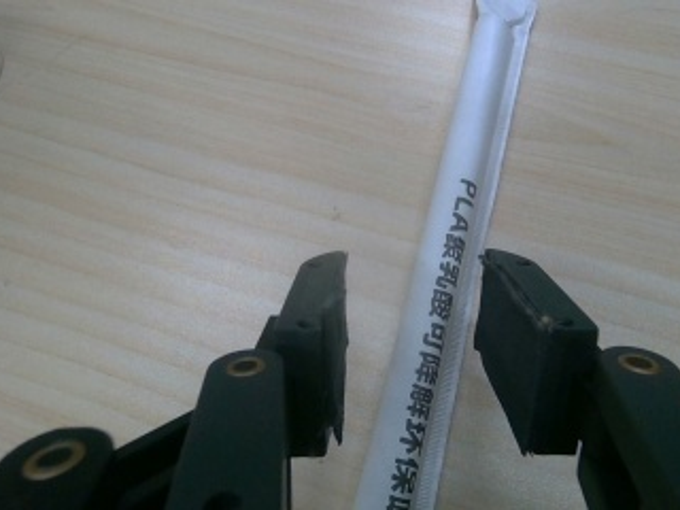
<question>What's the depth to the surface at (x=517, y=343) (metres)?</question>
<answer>It's about 0.078 metres away.</answer>
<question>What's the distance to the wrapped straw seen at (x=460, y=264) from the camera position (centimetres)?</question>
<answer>It's about 12.6 centimetres away.</answer>
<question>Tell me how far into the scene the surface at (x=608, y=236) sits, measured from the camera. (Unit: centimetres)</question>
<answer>Depth: 13.2 centimetres.</answer>
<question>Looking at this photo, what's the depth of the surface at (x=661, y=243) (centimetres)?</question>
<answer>The depth is 13.0 centimetres.</answer>
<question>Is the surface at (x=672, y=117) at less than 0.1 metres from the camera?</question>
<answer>no</answer>
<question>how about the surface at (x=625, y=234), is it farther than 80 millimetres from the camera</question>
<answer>yes</answer>
